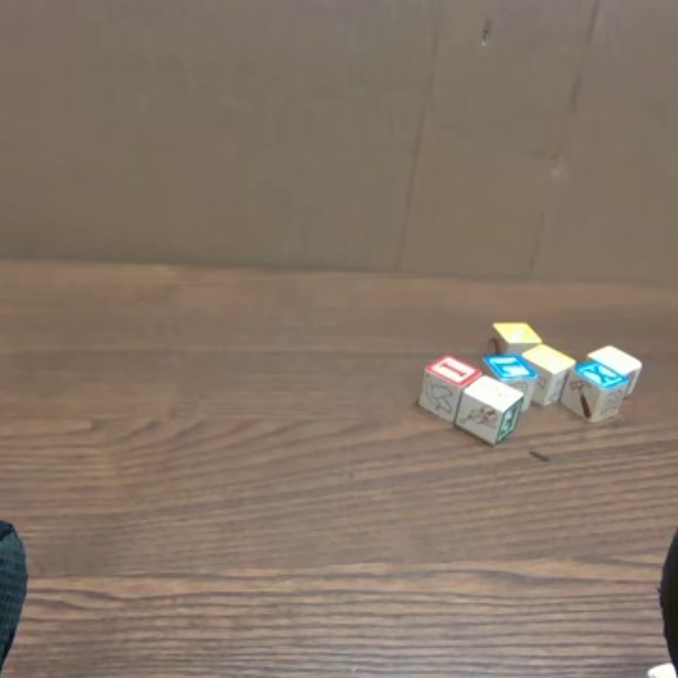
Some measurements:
What's the grasp width for the pale block at 488,413? Round it.
0.04 m
0.025 m of clearance, enough for the dog block at 592,396?
no
Depth to the pale block at 488,413, please. Round it.
0.39 m
